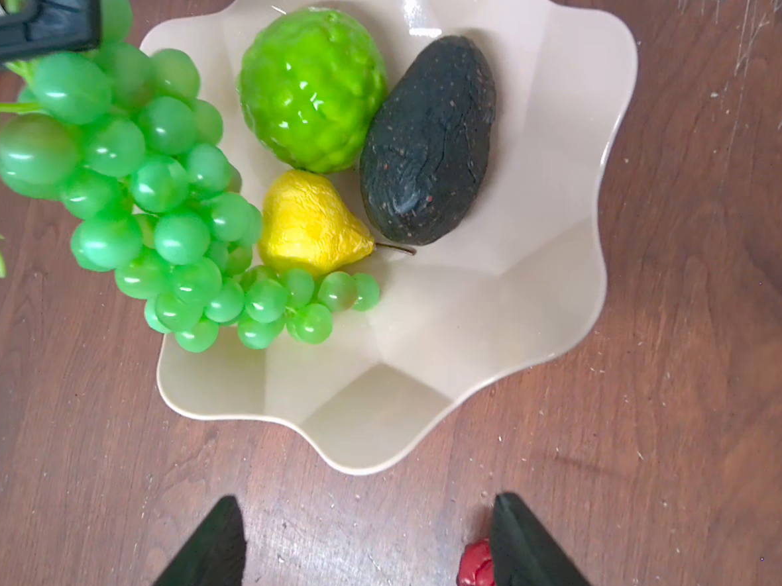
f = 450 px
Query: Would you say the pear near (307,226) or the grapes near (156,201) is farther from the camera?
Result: The pear.
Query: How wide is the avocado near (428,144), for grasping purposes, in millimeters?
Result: Best guess: 56 mm.
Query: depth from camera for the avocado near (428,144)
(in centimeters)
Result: It's roughly 19.0 cm from the lens.
